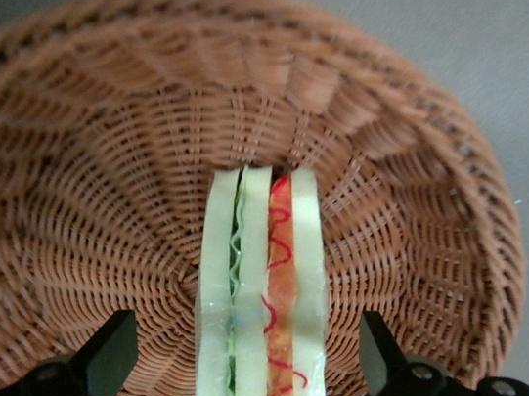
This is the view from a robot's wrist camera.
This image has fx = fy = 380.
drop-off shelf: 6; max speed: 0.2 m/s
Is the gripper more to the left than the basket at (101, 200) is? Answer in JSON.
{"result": false}
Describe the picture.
A toy-like sandwich with green and orange-red fillings sits in a brown woven basket, with two dark gripper fingers at the bottom edge.
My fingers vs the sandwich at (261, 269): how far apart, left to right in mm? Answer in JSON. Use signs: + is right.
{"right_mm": 5}
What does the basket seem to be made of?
It seems to be made of woven wicker.
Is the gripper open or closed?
It's open.
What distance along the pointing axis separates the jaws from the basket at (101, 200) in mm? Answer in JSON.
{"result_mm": 41}
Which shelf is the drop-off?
Shelf 6
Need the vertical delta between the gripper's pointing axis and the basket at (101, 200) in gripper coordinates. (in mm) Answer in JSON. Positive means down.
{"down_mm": -43}
